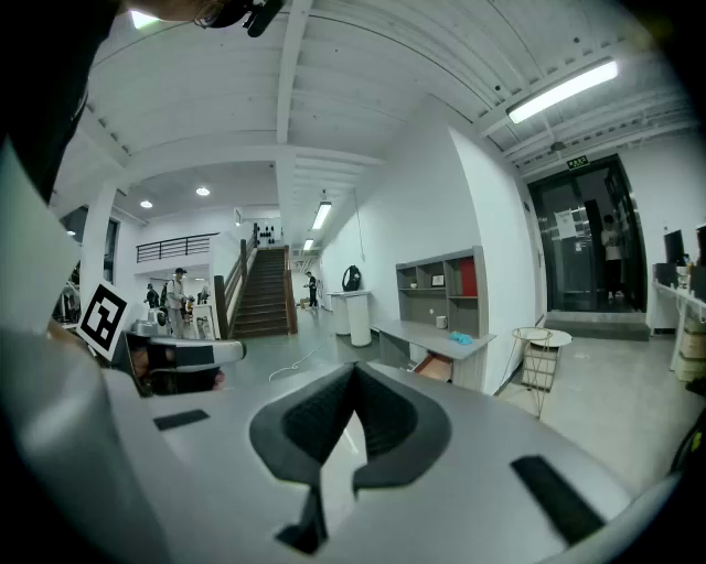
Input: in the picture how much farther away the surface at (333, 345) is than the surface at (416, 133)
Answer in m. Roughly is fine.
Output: 1.1 meters.
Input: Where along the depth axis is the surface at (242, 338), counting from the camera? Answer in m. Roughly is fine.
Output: 2.9 meters.
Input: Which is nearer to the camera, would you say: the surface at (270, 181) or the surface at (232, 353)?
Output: The surface at (232, 353).
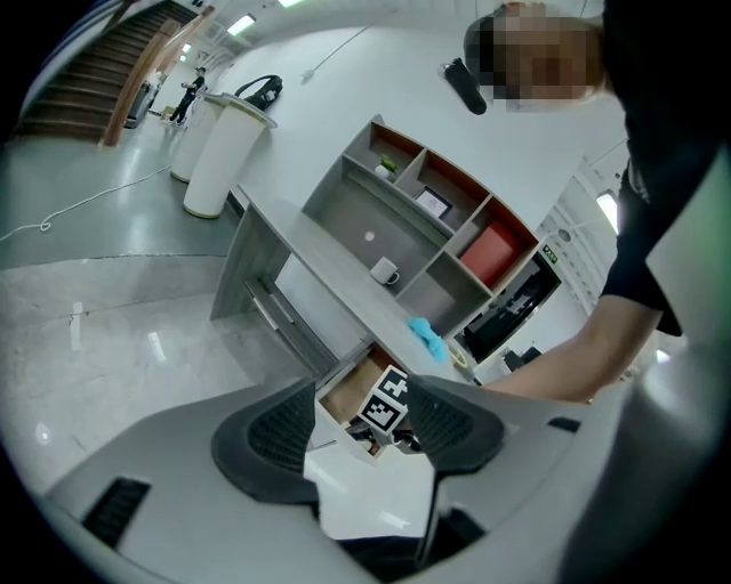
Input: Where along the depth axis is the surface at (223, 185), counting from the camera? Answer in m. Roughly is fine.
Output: 0.9 meters.
